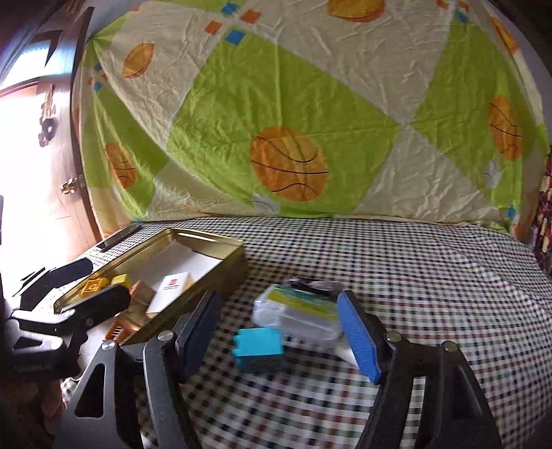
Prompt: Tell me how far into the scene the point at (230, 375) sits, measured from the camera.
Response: Approximately 0.163 meters.

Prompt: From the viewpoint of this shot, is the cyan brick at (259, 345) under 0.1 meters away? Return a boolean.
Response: false

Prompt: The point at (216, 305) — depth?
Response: The depth is 0.104 meters.

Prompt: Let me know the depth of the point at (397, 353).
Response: About 0.060 meters.

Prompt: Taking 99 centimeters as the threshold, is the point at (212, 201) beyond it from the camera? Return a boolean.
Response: false

